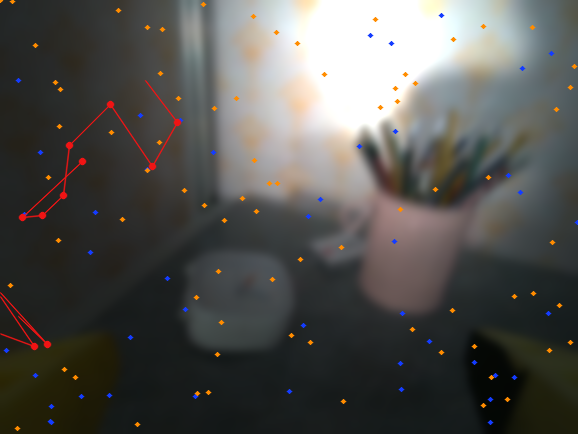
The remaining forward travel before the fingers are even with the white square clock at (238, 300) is 0.171 m.
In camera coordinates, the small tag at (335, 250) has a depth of 0.423 m.
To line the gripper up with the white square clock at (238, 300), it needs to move 0.043 m to the left.
